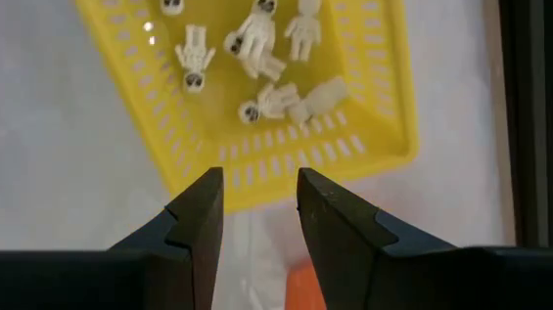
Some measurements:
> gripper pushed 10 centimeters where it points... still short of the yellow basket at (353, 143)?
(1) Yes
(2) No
2
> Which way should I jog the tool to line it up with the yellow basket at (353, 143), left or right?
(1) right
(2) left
1
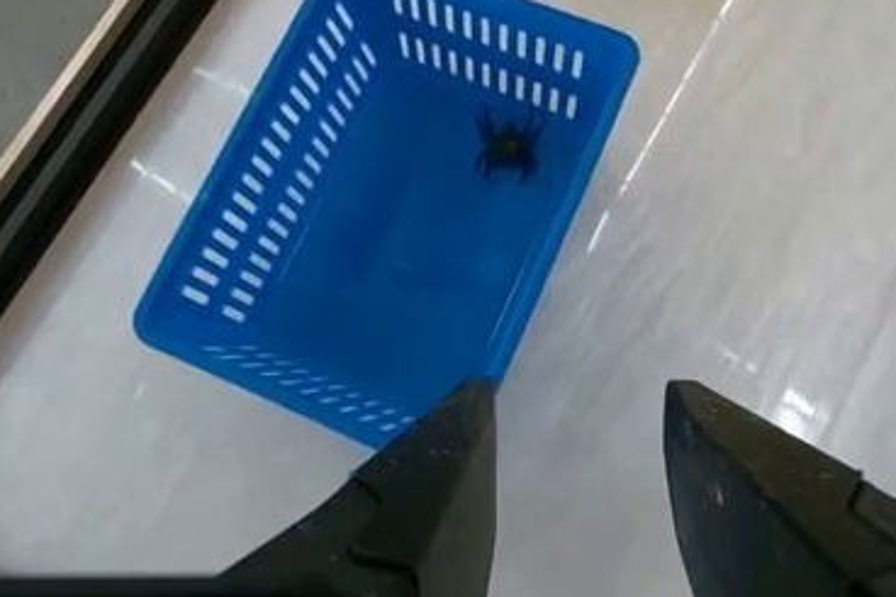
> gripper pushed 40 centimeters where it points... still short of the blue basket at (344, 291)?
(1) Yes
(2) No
2
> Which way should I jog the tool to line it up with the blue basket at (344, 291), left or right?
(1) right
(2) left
2
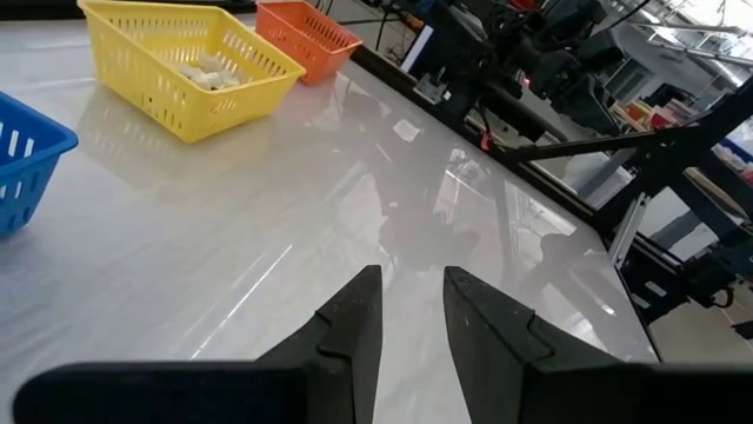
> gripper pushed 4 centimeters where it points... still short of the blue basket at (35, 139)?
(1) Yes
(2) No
1
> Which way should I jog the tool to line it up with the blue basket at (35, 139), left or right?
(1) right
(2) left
2
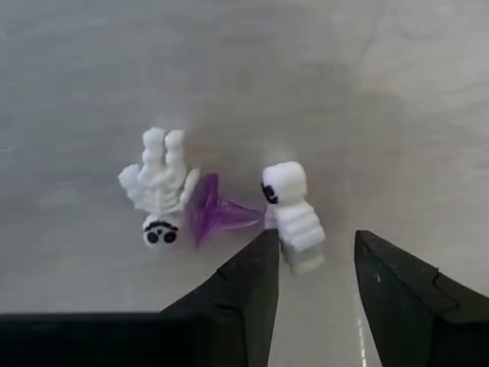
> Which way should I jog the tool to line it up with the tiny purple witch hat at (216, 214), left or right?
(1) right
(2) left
2
